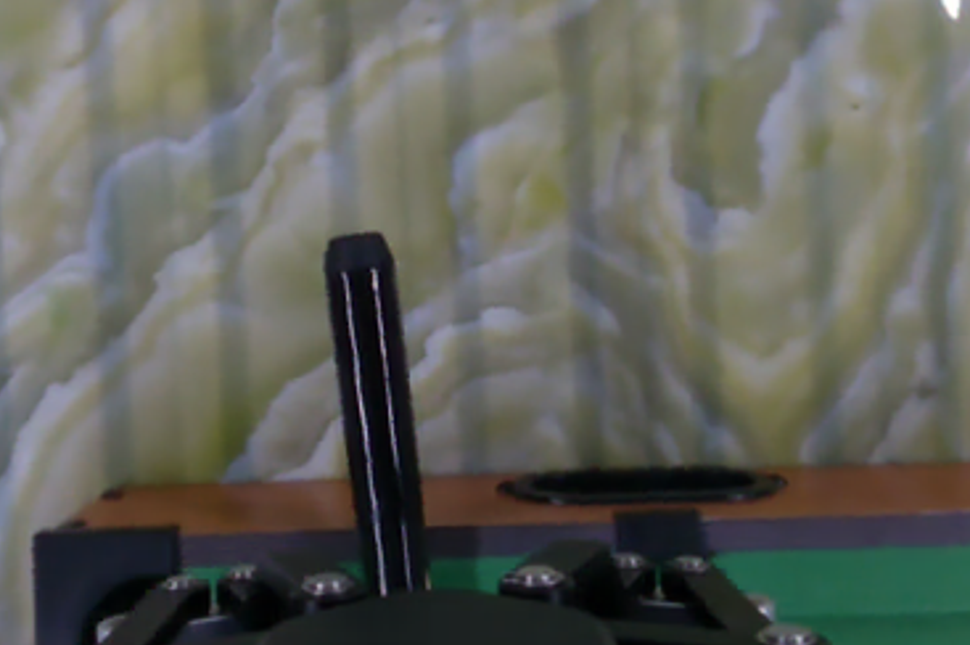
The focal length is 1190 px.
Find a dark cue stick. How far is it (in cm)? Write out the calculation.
Location: (381, 437)
Opposite edges: (345, 417), (410, 409)
Apparent size = sqrt((410 - 345)**2 + (417 - 409)**2) = 65 px
Physical size ~ 1.8 cm
Depth = focal length * physical size / apparent size = 1190 * 1.8 / 65 = 33.0 cm
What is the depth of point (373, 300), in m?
0.32
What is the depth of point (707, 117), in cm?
40.6
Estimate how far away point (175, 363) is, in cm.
40.6
